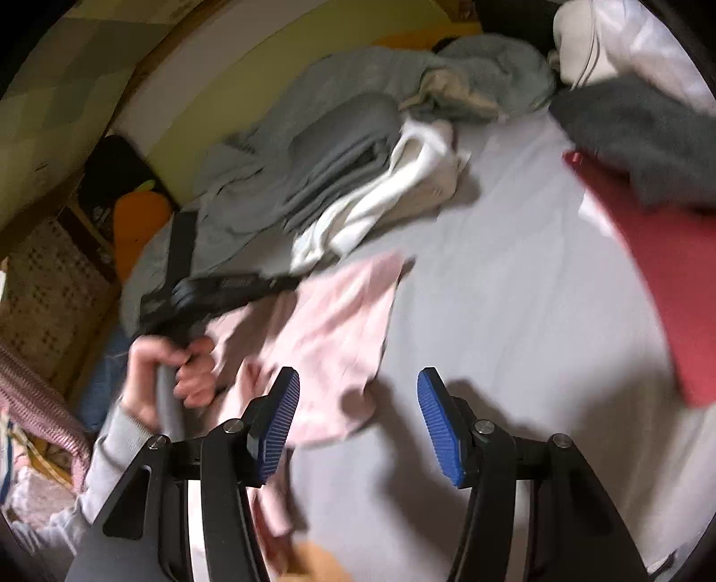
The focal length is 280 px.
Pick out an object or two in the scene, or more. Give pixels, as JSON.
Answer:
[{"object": "red cloth", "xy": [662, 268]}]

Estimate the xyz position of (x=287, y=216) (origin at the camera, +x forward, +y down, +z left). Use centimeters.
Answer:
(28.4, -9.3, 7.7)

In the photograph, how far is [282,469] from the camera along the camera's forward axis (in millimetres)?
155

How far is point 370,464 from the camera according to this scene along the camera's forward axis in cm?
13.1

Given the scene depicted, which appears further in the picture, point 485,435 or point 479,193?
point 479,193

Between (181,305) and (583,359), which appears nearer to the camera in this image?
(583,359)

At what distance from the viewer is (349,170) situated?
0.755 feet

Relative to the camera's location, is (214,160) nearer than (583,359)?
No

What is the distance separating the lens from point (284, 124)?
684 mm

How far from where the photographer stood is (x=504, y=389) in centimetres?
11.3

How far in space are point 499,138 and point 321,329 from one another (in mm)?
279

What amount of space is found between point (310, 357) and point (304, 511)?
11.5 cm

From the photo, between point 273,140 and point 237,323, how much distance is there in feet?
2.208

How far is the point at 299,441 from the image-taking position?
6.48 inches

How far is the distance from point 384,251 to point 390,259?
1.38 inches

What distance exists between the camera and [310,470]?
14.7cm

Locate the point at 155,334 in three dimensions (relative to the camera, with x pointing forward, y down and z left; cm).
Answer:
(18.9, 2.8, 17.4)

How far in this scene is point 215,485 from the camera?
49 mm
